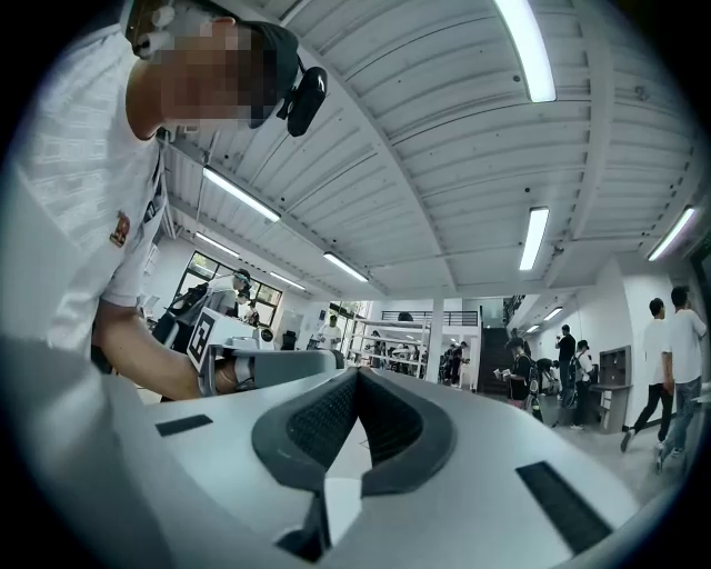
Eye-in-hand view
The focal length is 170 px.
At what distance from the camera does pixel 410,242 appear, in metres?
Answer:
about 2.835 metres
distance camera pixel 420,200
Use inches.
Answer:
about 73.6 inches
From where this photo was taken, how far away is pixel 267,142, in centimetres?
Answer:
about 151.6 centimetres
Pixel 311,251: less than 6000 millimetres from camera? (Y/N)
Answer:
Y
